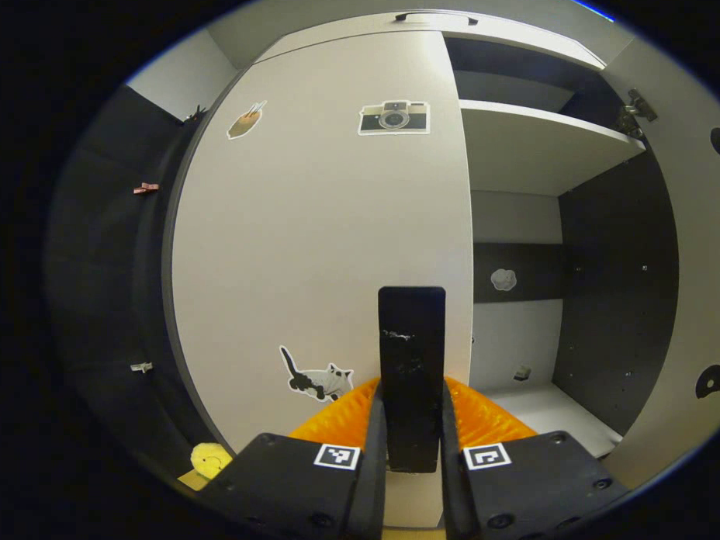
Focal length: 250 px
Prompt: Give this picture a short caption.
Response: Gripper at a stickered white cabinet

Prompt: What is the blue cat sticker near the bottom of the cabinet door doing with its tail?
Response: The cat sticker is black, white and grey rather than blue, and its tail is raised.

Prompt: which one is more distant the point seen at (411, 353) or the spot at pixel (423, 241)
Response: the spot at pixel (423, 241)

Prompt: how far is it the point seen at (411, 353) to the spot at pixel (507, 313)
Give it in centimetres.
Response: 38.3 centimeters

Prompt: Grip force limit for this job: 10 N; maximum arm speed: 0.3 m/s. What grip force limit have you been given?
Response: 10 N

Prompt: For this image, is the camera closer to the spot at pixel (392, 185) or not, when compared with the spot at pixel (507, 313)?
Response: yes

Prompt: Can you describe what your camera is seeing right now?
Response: My gripper, with orange fingers, is holding a dark upright block-like piece in front of a white cabinet that has stickers on its closed door and an open compartment with a shelf on the right.

